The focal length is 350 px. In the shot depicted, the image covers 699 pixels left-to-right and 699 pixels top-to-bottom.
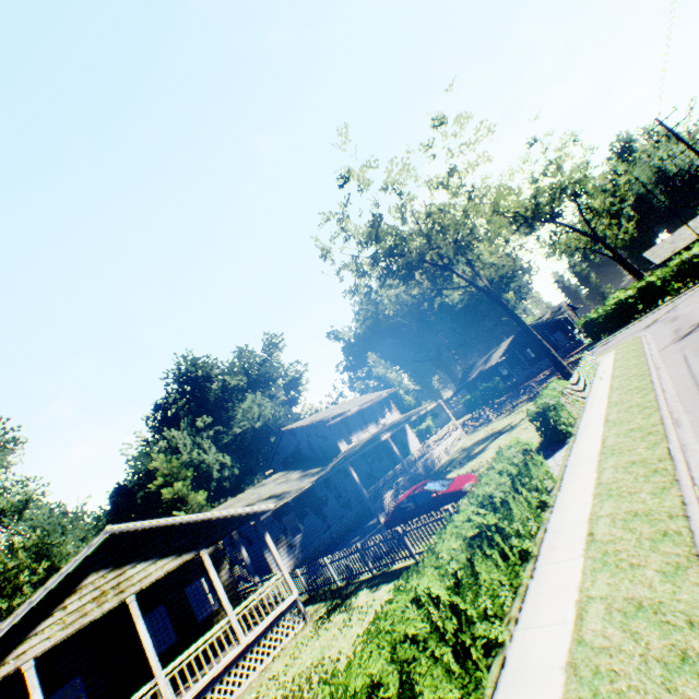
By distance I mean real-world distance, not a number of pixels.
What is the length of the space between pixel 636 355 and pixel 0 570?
81.8 m

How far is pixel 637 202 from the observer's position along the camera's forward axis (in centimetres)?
7194

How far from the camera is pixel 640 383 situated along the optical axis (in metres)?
15.5

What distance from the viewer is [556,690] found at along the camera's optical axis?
4887mm

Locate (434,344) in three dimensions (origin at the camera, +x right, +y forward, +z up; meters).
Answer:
(18.38, 75.88, 1.07)

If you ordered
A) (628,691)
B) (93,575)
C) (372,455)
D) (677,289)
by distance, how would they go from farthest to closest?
(677,289), (372,455), (93,575), (628,691)

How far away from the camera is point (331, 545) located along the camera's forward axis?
2456cm

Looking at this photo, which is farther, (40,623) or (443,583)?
(40,623)

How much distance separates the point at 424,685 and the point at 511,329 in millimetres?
78724

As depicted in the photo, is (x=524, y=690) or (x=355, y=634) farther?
(x=355, y=634)

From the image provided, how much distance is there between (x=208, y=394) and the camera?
1891 inches

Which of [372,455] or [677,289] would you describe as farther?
[677,289]

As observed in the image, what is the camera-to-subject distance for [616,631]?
514 cm

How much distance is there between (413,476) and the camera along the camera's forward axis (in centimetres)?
2609

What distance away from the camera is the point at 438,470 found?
1064 inches

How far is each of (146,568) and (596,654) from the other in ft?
42.4

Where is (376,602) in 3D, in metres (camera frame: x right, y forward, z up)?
(0.89, 11.57, -8.37)

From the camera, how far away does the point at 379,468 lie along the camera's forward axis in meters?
31.9

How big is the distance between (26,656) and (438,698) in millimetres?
11289

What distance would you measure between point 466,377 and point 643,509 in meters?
58.5

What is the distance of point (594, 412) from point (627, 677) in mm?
13650

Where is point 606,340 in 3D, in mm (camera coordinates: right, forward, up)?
(27276, 37062, 984)

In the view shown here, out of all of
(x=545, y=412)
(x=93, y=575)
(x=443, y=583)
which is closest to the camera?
(x=443, y=583)
